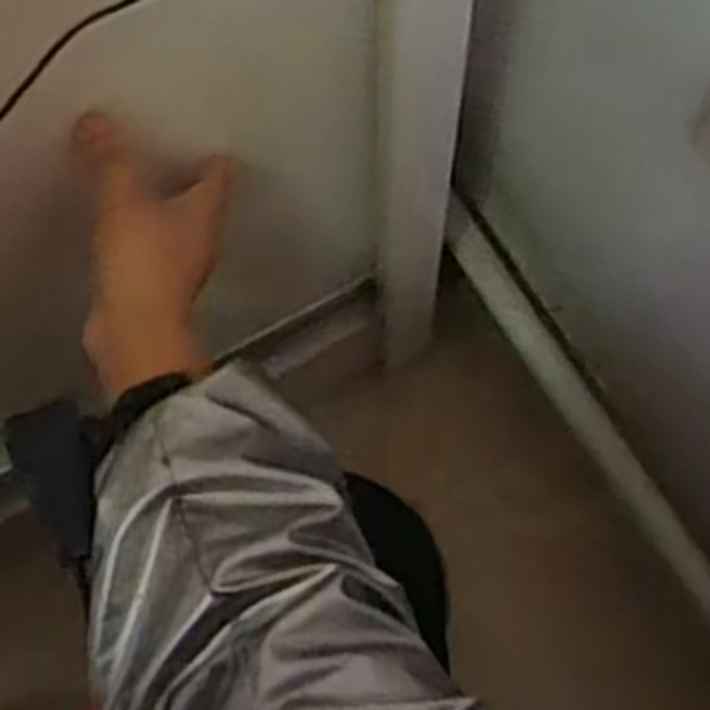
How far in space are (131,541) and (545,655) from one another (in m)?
0.739

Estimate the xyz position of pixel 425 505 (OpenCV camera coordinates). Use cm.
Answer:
(7.1, 15.1, 117.3)

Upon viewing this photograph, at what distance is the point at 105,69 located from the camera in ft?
2.488

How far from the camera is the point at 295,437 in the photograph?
0.496m

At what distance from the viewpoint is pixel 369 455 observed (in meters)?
1.189

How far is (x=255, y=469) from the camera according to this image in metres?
0.478

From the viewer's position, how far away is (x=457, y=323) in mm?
1038

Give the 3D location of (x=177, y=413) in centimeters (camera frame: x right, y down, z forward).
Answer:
(-7.6, 2.4, 47.9)

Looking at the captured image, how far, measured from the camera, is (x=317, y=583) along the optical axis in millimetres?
454

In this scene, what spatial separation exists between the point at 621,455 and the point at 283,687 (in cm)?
57.5

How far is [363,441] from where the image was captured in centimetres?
118.6

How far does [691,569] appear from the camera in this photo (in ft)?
3.012

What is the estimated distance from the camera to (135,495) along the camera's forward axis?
0.469 m

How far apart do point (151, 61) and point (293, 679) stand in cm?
47.2

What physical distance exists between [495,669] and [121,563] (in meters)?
0.790

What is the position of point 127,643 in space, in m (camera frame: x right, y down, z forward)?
(-0.093, 0.115, 0.466)

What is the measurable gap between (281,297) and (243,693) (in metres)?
0.503
